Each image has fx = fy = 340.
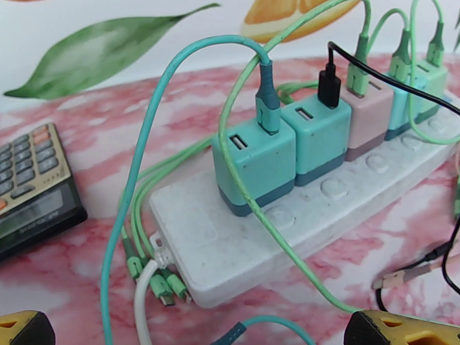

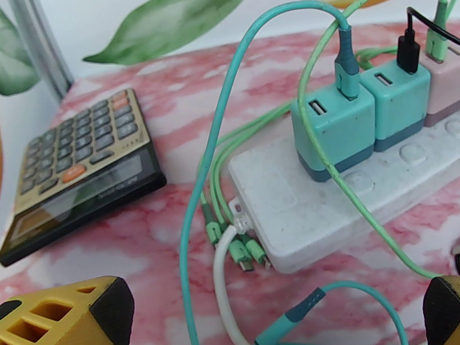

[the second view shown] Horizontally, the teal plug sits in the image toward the right.
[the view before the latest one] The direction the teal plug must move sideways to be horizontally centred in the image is left.
